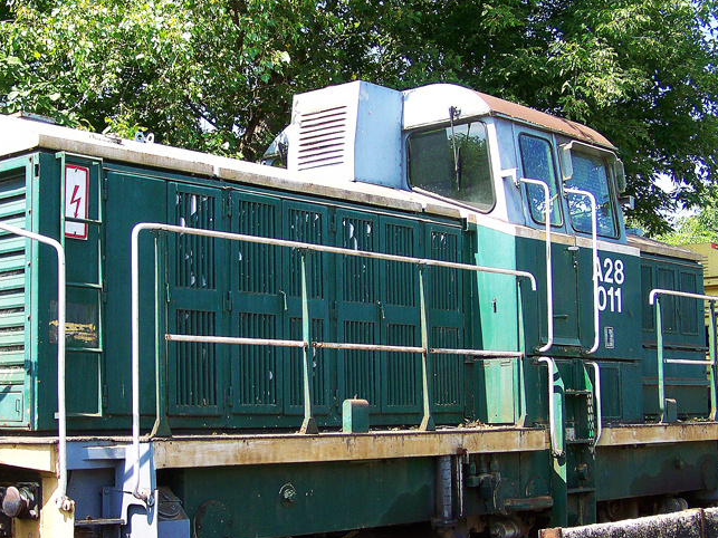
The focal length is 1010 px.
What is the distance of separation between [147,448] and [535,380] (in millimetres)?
3608

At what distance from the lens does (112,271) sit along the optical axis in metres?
5.63

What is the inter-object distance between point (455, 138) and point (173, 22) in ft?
15.0

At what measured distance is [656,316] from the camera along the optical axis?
30.5ft

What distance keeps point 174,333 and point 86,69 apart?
21.7 feet

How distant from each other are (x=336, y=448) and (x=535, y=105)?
1026cm

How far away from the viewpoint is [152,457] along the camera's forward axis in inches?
191

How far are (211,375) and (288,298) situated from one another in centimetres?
81

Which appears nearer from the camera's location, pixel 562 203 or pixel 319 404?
pixel 319 404

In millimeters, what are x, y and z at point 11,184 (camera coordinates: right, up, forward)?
(-1956, 478, 5606)

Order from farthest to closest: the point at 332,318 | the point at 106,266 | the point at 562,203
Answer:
the point at 562,203
the point at 332,318
the point at 106,266

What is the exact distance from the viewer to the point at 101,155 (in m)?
5.67

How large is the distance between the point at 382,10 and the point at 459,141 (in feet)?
22.4

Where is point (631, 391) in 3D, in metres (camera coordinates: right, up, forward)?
(2.31, -1.04, 8.74)

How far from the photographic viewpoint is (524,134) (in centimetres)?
808

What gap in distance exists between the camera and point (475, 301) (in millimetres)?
7787

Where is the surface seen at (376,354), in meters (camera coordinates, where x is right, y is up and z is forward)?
(0.12, -0.60, 7.08)

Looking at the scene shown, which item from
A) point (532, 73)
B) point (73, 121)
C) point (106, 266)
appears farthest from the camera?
point (532, 73)

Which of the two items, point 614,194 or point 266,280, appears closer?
point 266,280

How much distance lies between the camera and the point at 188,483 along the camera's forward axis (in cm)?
516

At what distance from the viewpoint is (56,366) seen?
5278 mm

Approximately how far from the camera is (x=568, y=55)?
13.8m

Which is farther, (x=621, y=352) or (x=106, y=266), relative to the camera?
(x=621, y=352)
